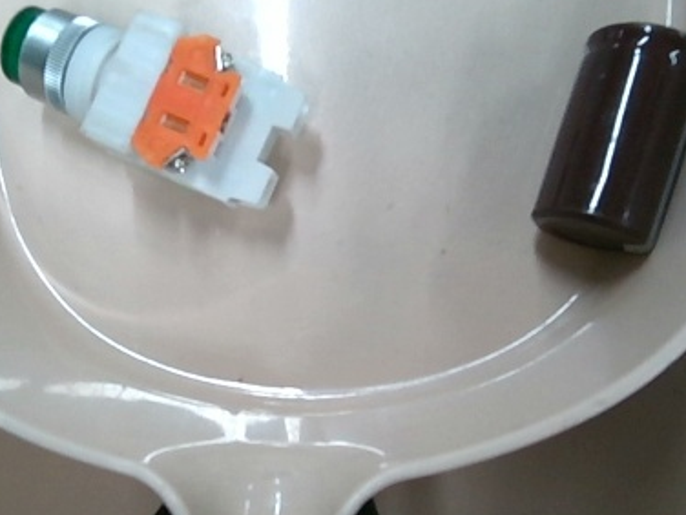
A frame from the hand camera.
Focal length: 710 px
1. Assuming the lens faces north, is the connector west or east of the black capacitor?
West.
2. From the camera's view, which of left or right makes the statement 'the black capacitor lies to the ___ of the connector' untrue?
Left.
